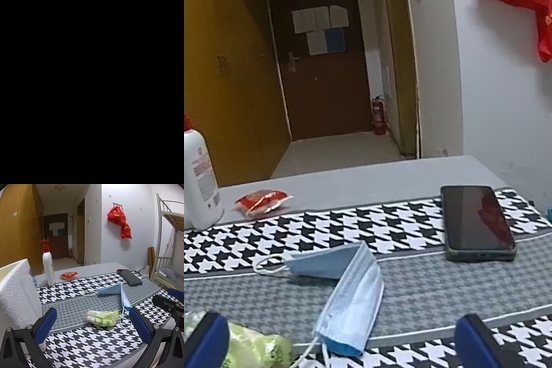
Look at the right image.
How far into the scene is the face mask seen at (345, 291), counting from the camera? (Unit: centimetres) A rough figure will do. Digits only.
24
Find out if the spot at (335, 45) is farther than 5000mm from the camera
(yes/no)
No
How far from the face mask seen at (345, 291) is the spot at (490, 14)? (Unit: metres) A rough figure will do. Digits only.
1.33
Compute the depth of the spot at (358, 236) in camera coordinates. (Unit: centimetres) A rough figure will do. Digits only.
37
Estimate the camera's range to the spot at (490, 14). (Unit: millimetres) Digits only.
1145
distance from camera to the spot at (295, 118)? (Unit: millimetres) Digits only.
3855
